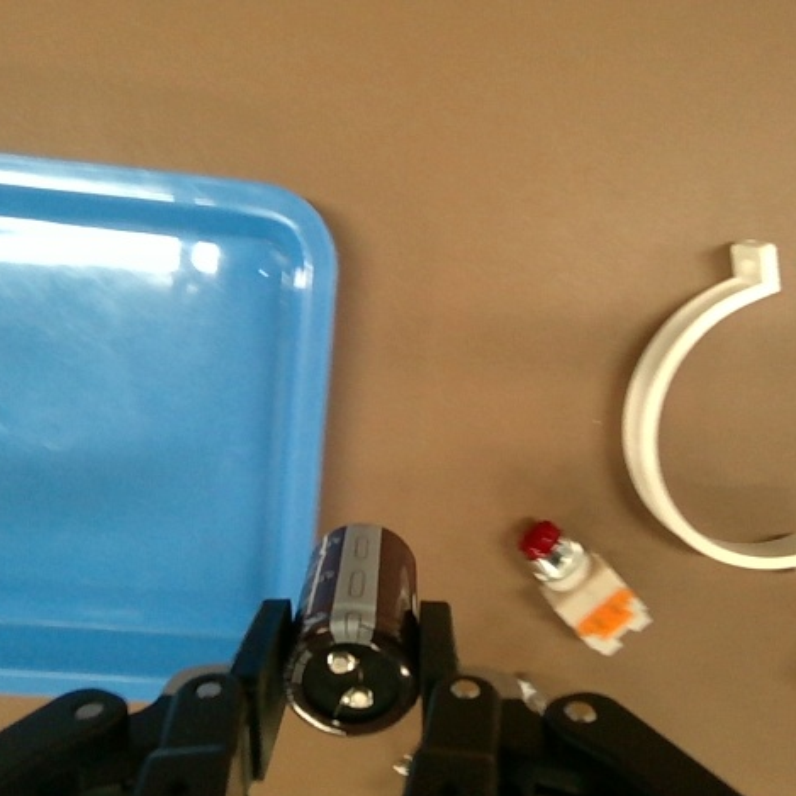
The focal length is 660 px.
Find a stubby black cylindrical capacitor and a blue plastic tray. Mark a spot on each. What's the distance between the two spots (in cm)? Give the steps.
Stubby black cylindrical capacitor: at (352, 671), depth ~ 13.5 cm
Blue plastic tray: at (89, 347), depth ~ 33.4 cm
Offset in the image plane ~ 17.1 cm
Depth offset = 33.4 - 13.5 = 19.9 cm
Straight-line distance = sqrt(offset in the image plane**2 + depth offset**2) = sqrt(17.1**2 + 19.9**2) = 26.2 cm
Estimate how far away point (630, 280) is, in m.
0.351
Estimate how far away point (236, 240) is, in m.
0.329
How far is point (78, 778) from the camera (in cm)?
10.3
